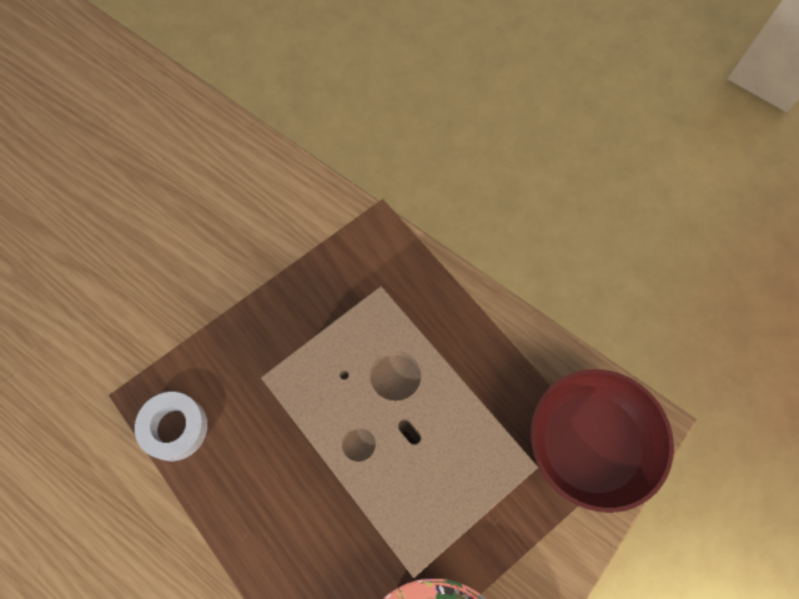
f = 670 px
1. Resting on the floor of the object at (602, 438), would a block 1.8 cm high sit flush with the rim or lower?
yep
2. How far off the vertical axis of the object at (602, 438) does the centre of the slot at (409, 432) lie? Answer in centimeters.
around 16.3 cm
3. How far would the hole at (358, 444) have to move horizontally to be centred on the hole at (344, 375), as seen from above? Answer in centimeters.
around 5.8 cm
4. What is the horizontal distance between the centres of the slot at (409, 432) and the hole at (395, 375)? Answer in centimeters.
around 4.8 cm
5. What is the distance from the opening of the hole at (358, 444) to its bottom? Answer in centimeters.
around 1.1 cm
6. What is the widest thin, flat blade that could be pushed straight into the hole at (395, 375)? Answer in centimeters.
around 4.2 cm
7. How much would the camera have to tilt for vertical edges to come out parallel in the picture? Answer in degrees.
around 70°
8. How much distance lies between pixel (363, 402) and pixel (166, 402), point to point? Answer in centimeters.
around 18.5 cm
